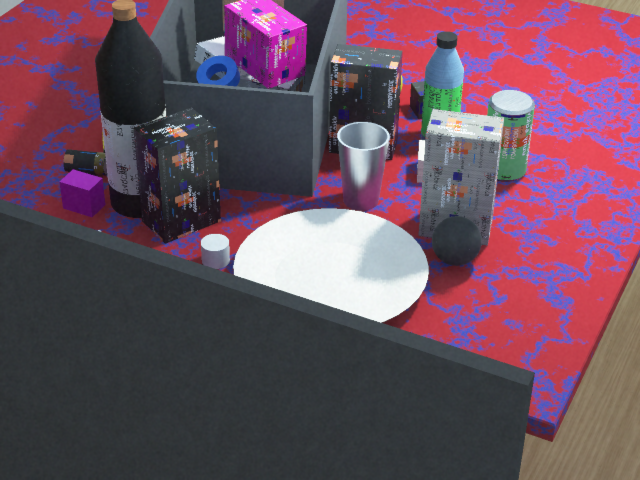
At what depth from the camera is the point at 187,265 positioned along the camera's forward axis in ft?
4.378

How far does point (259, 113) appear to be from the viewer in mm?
1791

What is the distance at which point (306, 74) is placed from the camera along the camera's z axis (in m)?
2.135

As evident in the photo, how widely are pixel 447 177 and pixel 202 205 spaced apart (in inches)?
13.33

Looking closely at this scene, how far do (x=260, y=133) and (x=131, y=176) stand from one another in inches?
7.48

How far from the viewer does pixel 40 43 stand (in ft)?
7.268

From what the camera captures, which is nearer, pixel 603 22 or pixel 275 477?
pixel 275 477

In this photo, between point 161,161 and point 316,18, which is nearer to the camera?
point 161,161

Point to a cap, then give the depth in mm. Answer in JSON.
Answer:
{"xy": [215, 251], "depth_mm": 1712}

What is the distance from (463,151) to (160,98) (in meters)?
0.411

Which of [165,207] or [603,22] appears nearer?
[165,207]

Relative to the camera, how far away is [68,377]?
151.8 cm

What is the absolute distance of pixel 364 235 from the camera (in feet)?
5.827

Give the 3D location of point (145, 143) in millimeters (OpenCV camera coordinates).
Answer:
(-231, -128, 1704)

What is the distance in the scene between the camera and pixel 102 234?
4.510 ft

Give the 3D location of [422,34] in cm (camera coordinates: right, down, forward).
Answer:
(17.9, -35.9, 225.5)

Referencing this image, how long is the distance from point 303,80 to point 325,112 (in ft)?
0.334

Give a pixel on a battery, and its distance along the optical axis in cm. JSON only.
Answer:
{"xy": [85, 162], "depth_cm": 188.3}

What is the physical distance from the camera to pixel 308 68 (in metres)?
2.151
